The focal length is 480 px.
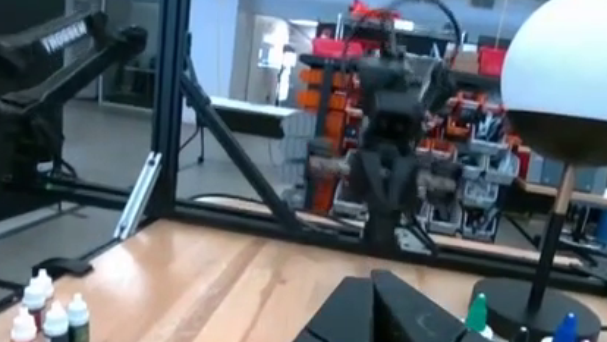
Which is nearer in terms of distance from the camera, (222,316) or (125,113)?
(222,316)

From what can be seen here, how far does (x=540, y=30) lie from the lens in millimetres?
494

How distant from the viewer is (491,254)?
76.0cm

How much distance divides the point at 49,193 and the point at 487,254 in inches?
29.18

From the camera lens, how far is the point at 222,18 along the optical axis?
5.036 m

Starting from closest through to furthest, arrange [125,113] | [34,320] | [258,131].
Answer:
[34,320] → [258,131] → [125,113]

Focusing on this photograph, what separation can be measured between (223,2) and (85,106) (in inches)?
79.27

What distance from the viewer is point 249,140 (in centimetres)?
438.5

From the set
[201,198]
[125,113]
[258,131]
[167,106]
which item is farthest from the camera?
[125,113]

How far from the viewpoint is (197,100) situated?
73.7 centimetres

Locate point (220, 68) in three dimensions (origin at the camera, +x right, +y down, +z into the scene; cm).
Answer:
(-86.1, -106.4, 508.9)

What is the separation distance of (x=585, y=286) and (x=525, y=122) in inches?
13.34

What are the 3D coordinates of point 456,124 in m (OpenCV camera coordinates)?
(0.728, -0.220, 2.241)

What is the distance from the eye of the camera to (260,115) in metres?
4.253

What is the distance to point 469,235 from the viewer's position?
2.244m

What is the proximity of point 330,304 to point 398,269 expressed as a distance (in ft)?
2.103

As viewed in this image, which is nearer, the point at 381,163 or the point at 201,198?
the point at 381,163

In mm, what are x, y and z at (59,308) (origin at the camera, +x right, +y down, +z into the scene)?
(-204, 116, 396)

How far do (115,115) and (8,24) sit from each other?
9.721ft

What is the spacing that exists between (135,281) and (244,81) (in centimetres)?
466.6

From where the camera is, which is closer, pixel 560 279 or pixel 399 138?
pixel 399 138

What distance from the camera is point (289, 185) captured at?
9.532ft

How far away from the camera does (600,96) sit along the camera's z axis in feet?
1.492
